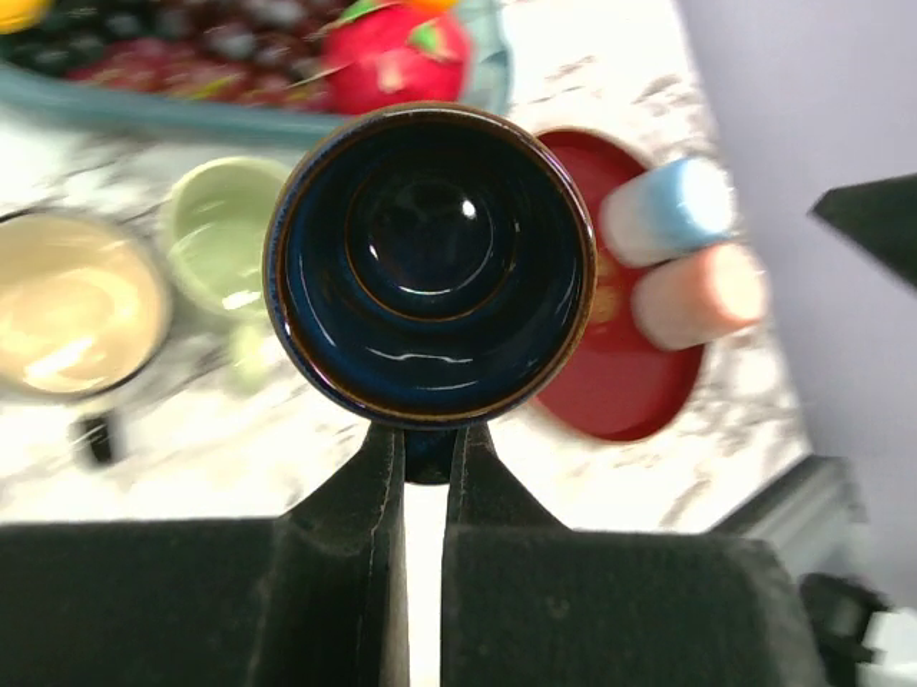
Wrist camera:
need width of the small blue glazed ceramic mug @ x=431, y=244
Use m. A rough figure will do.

around 0.06 m

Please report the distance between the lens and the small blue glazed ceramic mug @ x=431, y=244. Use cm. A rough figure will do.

around 13 cm

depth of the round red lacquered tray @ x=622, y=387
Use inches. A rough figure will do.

around 22 in

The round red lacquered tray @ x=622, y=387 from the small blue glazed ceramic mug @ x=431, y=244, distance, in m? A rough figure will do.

around 0.45 m

